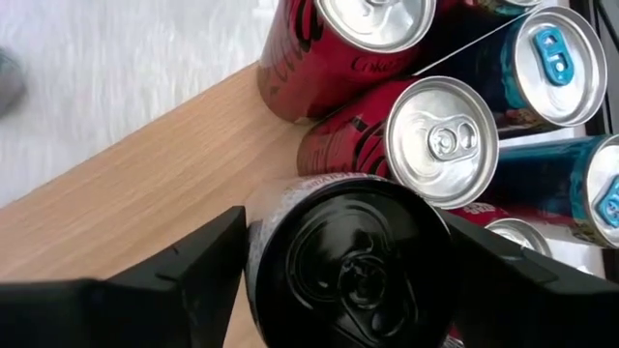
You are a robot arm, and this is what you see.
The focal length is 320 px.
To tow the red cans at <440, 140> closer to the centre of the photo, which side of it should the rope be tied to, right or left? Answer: left
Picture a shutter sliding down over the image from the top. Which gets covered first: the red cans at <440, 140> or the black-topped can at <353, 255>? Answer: the red cans
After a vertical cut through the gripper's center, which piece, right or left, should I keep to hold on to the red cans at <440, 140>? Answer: right
